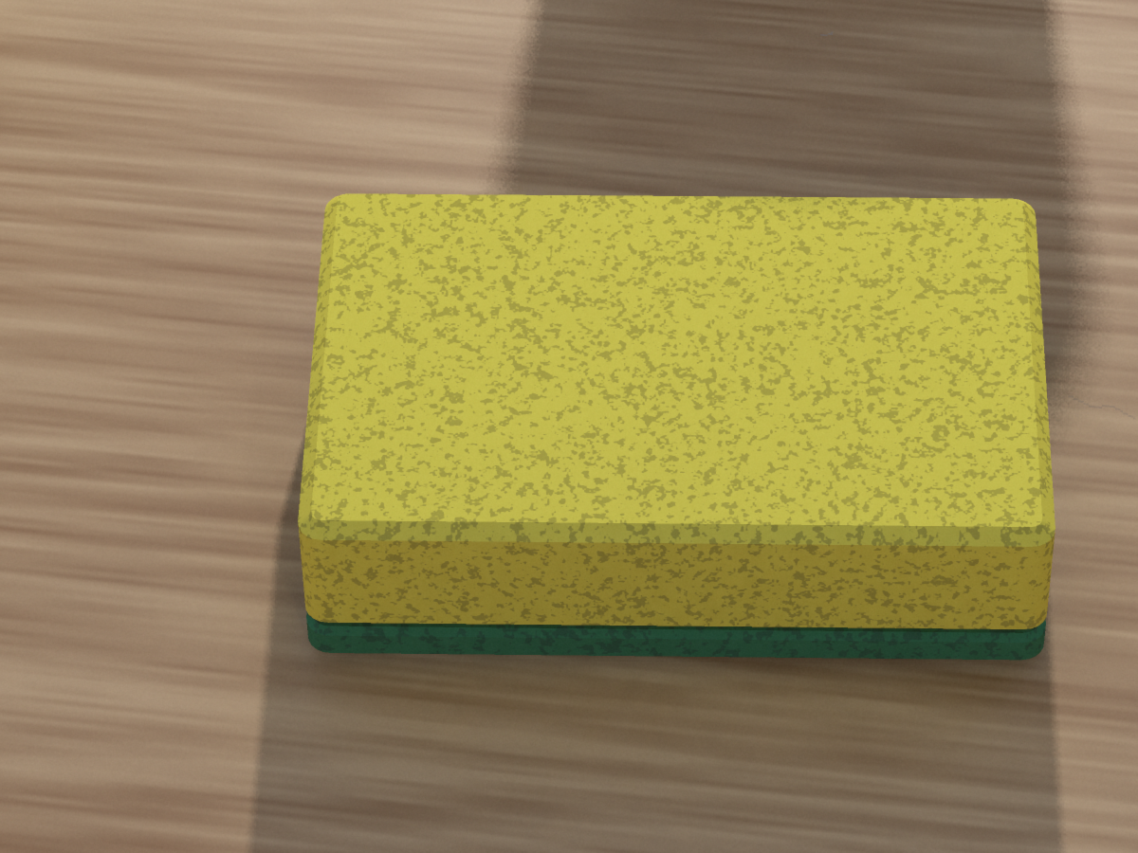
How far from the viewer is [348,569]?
0.657 metres

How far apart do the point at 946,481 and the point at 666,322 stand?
5.1cm

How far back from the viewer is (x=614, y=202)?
2.281ft

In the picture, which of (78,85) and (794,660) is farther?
(78,85)

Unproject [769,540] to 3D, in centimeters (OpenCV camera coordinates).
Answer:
(2.9, 1.6, 65.1)

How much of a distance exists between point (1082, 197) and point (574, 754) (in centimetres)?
14.0

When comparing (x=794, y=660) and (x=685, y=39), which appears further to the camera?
(x=685, y=39)

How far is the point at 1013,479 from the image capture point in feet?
2.152

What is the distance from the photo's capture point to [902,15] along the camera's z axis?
76.5 cm

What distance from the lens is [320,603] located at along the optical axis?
663 mm

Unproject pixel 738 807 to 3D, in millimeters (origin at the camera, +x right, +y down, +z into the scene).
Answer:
(24, 55, 652)

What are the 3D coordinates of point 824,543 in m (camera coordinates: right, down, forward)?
(0.037, 0.017, 0.650)

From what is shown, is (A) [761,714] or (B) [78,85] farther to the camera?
(B) [78,85]

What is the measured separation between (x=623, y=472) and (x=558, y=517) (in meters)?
0.013

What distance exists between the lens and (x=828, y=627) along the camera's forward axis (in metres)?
0.667

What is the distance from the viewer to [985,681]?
667mm

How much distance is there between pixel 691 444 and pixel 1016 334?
5.3 centimetres

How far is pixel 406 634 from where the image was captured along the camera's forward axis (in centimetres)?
66.8

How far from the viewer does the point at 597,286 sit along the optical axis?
26.90 inches

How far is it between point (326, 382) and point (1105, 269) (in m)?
0.134

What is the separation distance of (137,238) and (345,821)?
0.407 ft
